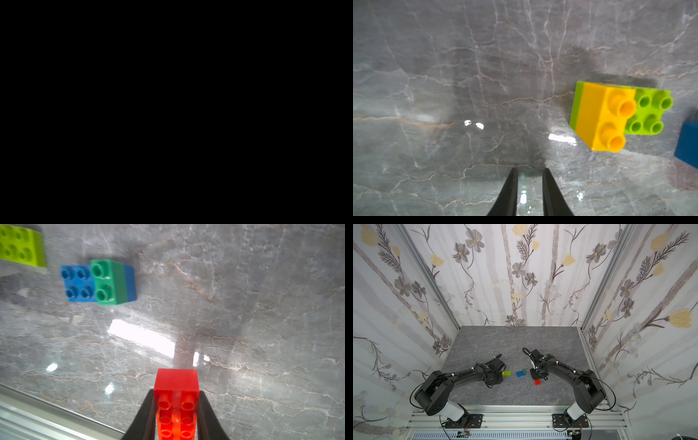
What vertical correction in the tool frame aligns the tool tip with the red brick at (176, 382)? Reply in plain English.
Seen from the wrist camera, the red brick at (176, 382) sits off the gripper axis vertically, at 1.6 centimetres up.

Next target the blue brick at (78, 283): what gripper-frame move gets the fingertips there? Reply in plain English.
To touch the blue brick at (78, 283), the robot must shift its gripper 9.5 centimetres left, 7.2 centimetres up and 5.8 centimetres forward.

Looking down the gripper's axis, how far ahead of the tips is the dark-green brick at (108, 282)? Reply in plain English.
Only counting the approach direction, the dark-green brick at (108, 282) is forward of the fingertip plane by 3.4 centimetres.

